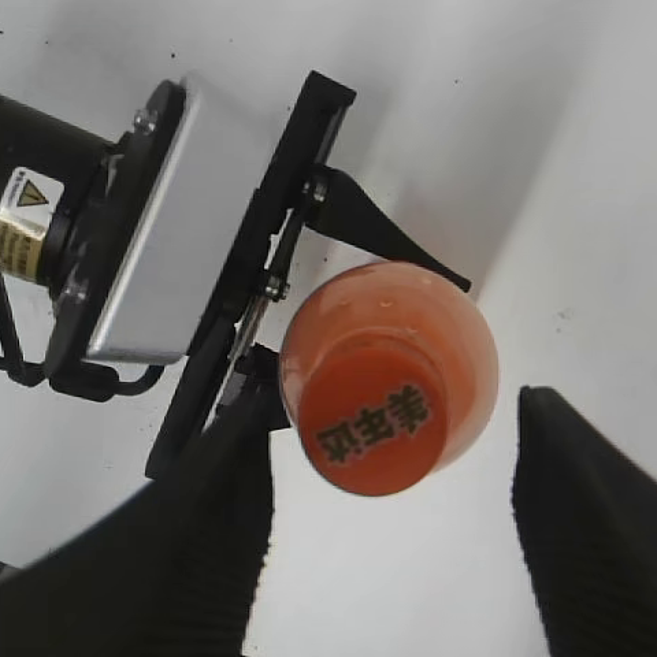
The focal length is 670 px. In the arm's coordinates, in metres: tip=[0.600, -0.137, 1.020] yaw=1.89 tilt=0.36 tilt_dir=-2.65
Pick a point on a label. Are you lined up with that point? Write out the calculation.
Label: pixel (32, 195)
Going straight down, the gripper lands at: (395, 439)
Gap right in the picture ≈ -0.118 m
Gap up in the picture ≈ 0.052 m
Picture right, in the arm's axes = (cos(yaw), sin(yaw)) = (cos(1.89), sin(1.89)) = (-0.314, 0.949)
Picture up, in the arm's axes = (-sin(yaw), cos(yaw)) = (-0.949, -0.314)
Move = gap right * picture right + gap up * picture up = -0.118 * (-0.314, 0.949) + 0.052 * (-0.949, -0.314) = (-0.012, -0.128) m
Goal = tip + move = (0.600, -0.137) + (-0.012, -0.128) = (0.588, -0.265) m
Length of the move = sqrt((-0.012)^2 + (-0.128)^2) = 0.129 m
Lined up (within 0.02 m)? 0.129 >= 0.02, so no
